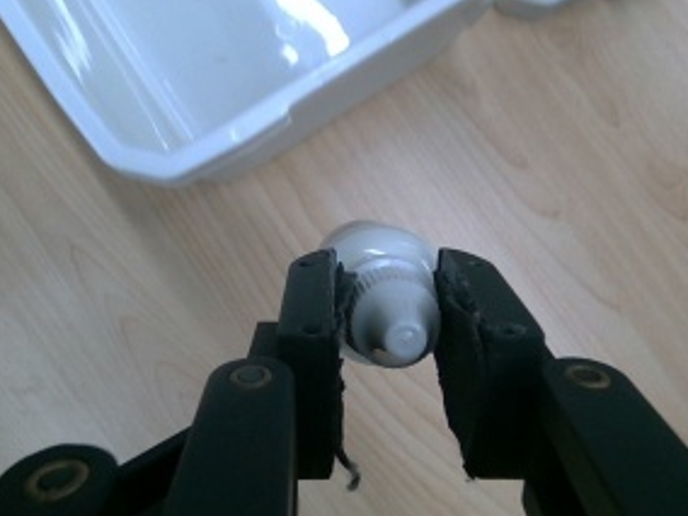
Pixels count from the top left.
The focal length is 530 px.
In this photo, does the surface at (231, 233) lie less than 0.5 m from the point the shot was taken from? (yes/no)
yes
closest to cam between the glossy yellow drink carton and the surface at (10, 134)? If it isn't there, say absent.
absent
